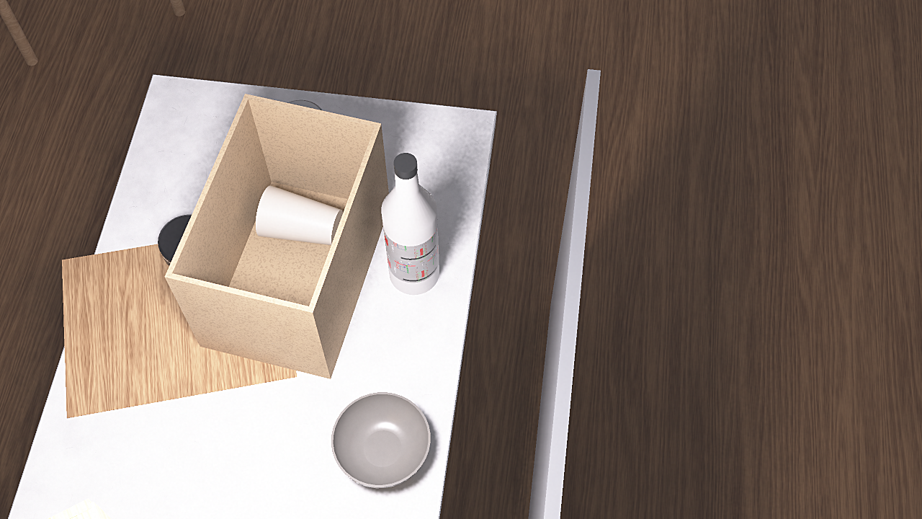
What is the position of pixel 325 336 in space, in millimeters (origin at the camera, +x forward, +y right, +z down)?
(1513, -183, 104)

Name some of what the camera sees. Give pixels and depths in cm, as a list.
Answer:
- cup [296,218]: 165.2 cm

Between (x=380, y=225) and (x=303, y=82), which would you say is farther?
(x=303, y=82)

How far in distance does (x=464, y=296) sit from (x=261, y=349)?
0.310 metres

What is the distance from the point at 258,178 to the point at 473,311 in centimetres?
84.9

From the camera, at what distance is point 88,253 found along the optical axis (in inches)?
98.96

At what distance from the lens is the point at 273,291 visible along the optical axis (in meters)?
1.672

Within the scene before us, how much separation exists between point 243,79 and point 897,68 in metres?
1.606

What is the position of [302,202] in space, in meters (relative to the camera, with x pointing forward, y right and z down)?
(1.664, -0.236, -0.085)

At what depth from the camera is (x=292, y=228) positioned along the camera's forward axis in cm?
165.7

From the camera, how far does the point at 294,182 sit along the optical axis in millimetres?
1747

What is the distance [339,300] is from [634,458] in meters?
0.967

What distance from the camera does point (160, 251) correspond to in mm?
1676

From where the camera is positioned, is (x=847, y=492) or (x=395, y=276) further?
(x=847, y=492)

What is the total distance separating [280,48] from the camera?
2.788 m

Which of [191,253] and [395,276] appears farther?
[395,276]

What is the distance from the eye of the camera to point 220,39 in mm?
2802

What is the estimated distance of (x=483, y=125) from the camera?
5.967 ft
